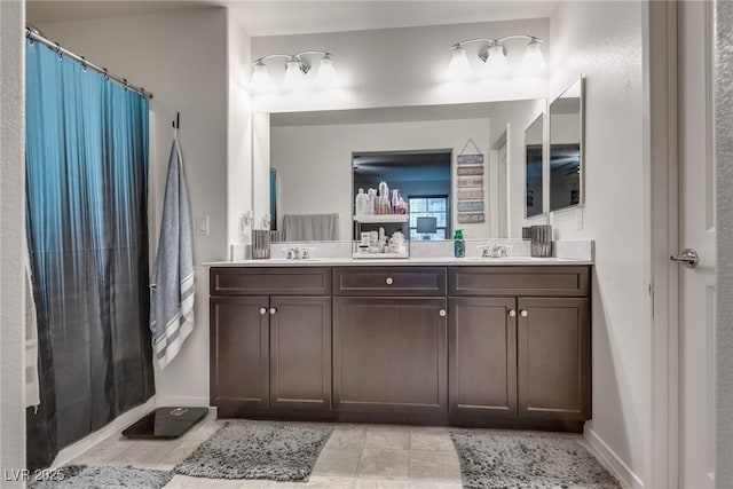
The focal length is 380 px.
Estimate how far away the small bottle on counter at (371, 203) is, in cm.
262.1
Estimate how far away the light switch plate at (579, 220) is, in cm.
209.4
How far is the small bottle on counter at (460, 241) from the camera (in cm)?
248.2
